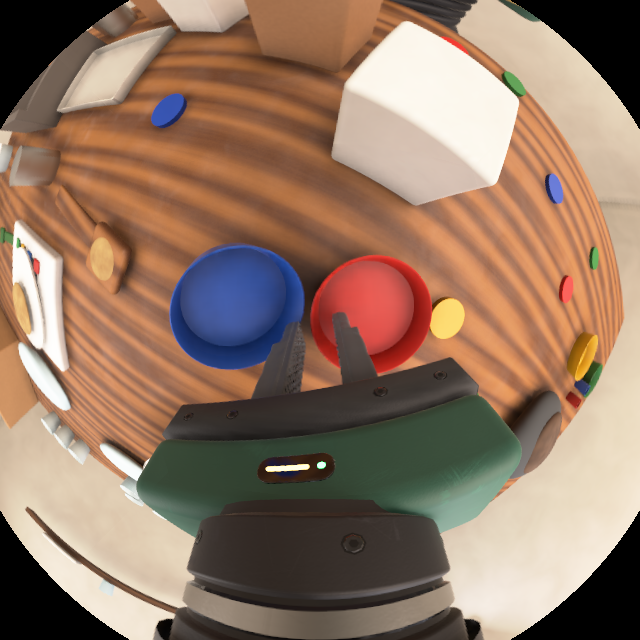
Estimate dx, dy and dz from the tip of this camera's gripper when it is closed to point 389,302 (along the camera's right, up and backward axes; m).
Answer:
(0.065, 0.025, -0.013)

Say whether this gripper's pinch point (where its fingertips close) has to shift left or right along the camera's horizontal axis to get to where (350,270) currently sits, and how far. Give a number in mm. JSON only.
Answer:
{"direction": "right", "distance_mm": 27}

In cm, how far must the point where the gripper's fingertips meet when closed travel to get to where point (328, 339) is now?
2.7

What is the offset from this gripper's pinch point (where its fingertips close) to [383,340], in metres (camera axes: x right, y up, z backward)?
(0.063, -0.011, -0.026)

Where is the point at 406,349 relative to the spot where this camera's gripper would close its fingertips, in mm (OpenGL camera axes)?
(82, -19, -11)

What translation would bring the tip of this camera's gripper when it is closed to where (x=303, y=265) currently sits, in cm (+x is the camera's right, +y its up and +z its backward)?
(-1.3, 5.7, -0.9)

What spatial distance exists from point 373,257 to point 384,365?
0.099 m

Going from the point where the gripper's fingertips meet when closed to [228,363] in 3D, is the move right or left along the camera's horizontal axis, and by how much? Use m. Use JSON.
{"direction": "left", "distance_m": 0.077}

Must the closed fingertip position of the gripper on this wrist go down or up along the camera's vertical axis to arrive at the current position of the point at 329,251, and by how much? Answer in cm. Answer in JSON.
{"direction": "up", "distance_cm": 6.9}

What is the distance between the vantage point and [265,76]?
0.407ft

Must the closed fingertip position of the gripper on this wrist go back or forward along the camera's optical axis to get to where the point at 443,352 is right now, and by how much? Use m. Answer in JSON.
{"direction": "forward", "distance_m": 0.043}

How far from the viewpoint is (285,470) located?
0.044 meters

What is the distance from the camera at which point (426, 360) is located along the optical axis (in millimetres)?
231

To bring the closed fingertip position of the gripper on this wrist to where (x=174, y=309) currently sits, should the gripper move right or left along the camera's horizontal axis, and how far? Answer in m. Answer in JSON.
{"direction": "left", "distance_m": 0.101}

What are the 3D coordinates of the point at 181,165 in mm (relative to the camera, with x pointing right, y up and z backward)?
(-138, 153, -155)

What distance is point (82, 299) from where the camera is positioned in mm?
196

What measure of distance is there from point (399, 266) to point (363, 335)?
0.073 meters

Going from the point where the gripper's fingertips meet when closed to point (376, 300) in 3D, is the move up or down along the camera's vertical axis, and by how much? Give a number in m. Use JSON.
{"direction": "up", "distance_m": 0.026}

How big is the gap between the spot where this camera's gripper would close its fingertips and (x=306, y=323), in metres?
0.031

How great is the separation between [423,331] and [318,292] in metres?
0.100
